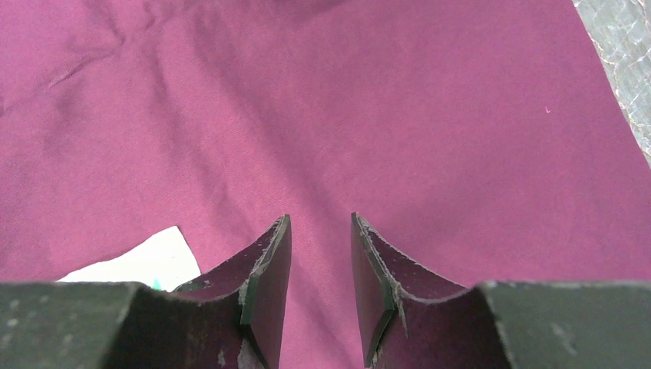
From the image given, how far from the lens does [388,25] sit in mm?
251

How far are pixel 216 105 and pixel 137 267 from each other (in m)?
0.126

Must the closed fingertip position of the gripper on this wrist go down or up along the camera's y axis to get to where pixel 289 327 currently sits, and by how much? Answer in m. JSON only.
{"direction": "down", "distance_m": 0.089}

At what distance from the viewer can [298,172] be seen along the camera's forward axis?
24.5 cm

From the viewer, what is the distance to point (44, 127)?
8.59 inches

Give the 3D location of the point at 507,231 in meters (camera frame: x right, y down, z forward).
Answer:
(0.151, 0.038, 0.272)

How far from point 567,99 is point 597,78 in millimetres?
34

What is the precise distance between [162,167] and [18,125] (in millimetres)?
93

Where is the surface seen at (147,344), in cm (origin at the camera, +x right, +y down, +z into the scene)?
(-1.9, 1.7, 3.5)

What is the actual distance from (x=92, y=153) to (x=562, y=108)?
36.3 centimetres

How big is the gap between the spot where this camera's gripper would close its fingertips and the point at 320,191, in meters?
0.099

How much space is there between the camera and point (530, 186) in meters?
0.274

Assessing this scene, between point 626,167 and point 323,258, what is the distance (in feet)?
0.909

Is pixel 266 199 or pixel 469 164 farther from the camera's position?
pixel 469 164

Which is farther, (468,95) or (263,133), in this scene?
(468,95)

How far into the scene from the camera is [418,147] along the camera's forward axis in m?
0.258

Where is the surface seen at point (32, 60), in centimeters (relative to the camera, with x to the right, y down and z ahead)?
(-19.1, -8.2, 21.6)

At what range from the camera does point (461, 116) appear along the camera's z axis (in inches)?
10.35

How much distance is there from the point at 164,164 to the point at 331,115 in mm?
123

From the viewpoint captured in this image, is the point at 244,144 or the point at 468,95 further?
the point at 468,95

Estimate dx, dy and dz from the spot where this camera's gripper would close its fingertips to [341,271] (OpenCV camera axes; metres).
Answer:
(0.015, 0.049, 0.103)

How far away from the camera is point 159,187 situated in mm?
230

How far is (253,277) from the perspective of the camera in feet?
0.261

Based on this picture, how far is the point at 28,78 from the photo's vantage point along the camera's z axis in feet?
0.708

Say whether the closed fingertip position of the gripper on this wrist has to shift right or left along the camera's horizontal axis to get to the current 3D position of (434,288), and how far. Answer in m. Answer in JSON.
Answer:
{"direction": "right", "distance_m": 0.026}
